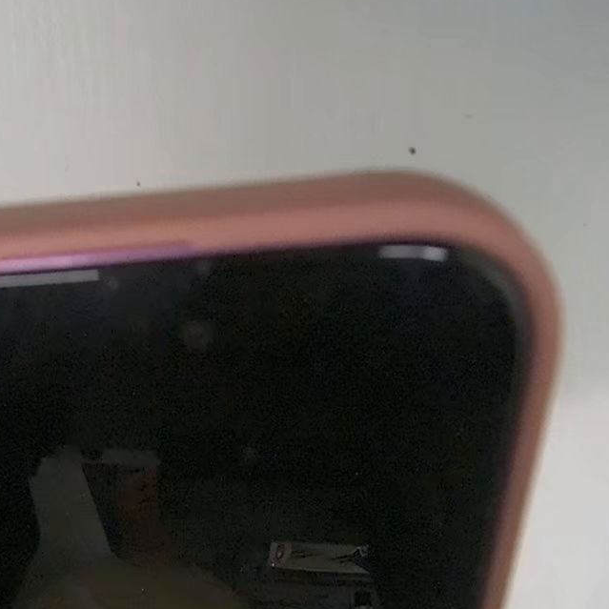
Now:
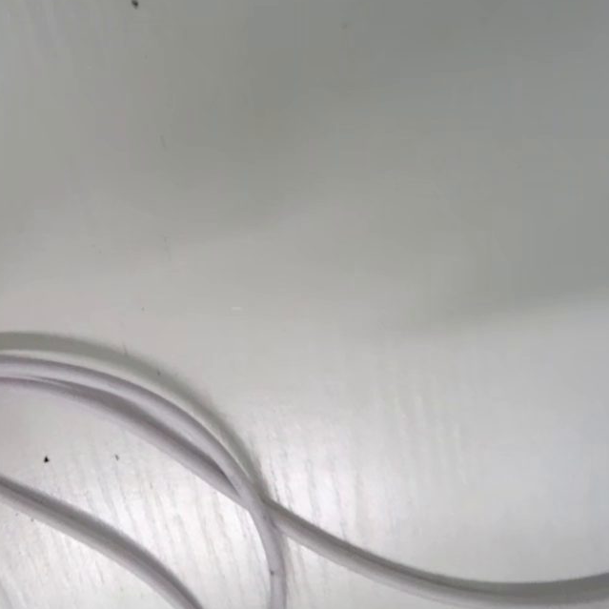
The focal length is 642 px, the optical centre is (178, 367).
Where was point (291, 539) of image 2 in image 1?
out of view
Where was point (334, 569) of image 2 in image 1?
out of view
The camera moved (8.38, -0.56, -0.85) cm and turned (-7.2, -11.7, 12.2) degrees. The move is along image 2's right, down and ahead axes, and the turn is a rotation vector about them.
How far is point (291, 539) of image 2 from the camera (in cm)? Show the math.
In image 1: out of view, so can't triangulate
Depth by eye ≈ 17.2 cm
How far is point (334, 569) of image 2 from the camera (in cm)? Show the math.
In image 1: out of view, so can't triangulate
Depth by eye ≈ 17.2 cm
